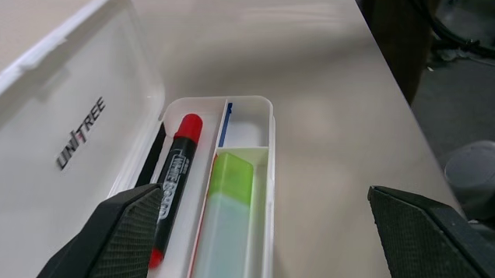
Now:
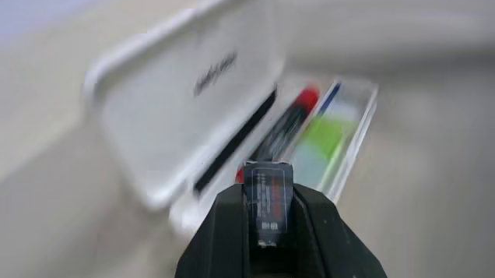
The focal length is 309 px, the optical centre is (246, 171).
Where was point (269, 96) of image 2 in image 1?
[156, 134]
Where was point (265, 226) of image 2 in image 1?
moved
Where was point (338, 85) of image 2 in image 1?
[230, 105]
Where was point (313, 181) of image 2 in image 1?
[239, 240]
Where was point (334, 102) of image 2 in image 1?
[230, 127]
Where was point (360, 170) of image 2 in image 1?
[284, 206]
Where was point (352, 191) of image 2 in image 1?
[284, 236]
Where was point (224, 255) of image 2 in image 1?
on the gripper
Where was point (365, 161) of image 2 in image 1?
[285, 193]
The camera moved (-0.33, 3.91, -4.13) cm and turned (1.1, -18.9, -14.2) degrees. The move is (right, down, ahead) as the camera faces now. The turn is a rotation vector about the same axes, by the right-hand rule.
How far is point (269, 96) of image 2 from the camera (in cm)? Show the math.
In image 1: (156, 134)
Lens distortion: small
With the camera's turn undone = (156, 134) rotated by (-1.1, 18.9, 14.2) degrees = (270, 133)
Disparity in y = 133 - 96 = 37 px
Pixels from centre = 133 - 171 = -38 px
Depth = (focal length * move down - pixels from centre * move ahead) / disparity = (309 * 3.91 - (-38) * (-4.13)) / 37 = (1208.19 - 156.94) / 37 = 1051.25 / 37 = 28.4 cm
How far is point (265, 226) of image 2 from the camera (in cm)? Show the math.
In image 1: it moved, so can't triangulate
Depth ≈ 8.2 cm
